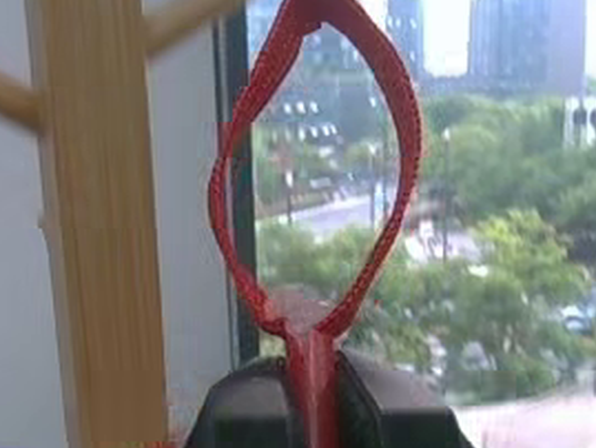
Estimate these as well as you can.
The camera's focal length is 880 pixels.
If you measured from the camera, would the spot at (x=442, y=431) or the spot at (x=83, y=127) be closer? The spot at (x=442, y=431)
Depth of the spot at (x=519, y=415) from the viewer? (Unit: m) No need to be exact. About 0.56 metres
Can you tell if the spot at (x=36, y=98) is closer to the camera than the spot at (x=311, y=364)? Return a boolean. False
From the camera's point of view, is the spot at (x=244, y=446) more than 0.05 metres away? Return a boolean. True
